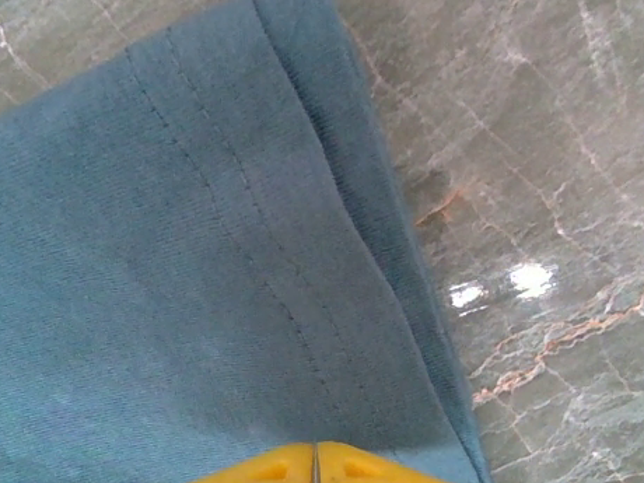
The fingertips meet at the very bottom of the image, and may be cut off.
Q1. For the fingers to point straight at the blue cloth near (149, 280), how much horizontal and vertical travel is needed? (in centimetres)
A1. left 2.9cm / up 2.8cm

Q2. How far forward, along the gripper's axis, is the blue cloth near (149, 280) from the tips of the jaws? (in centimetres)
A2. 1.4cm

